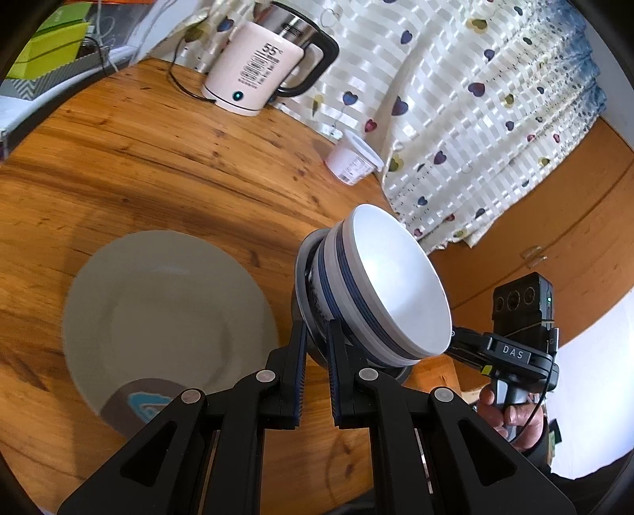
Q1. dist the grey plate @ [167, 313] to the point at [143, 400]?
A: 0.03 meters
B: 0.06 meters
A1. B

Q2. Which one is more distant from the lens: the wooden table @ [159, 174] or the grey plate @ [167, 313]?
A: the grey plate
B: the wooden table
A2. B

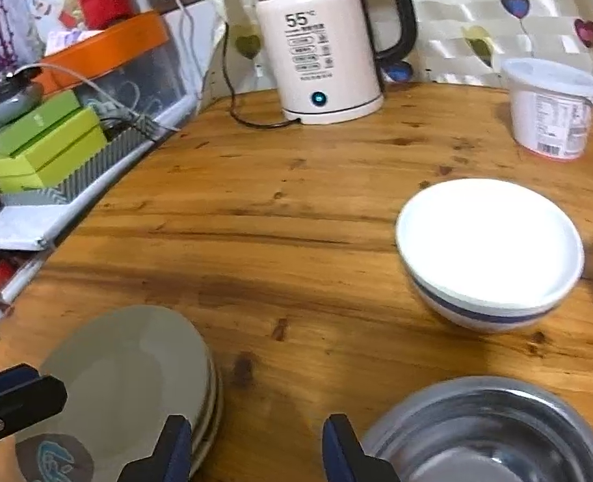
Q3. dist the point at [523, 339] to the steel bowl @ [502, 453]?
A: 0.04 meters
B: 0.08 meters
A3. B

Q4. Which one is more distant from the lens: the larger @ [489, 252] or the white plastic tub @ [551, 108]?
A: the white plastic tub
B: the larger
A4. A

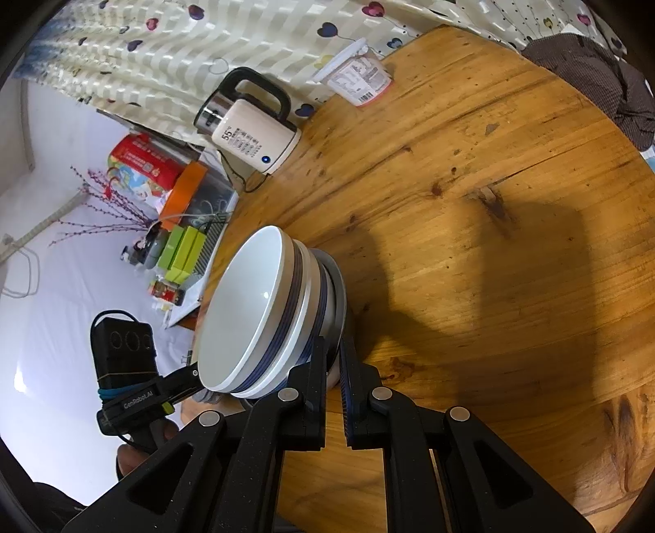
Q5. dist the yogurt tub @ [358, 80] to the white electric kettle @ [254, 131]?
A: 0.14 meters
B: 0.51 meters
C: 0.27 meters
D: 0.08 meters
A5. C

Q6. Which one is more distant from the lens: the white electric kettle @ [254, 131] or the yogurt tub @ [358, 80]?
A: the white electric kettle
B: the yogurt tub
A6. A

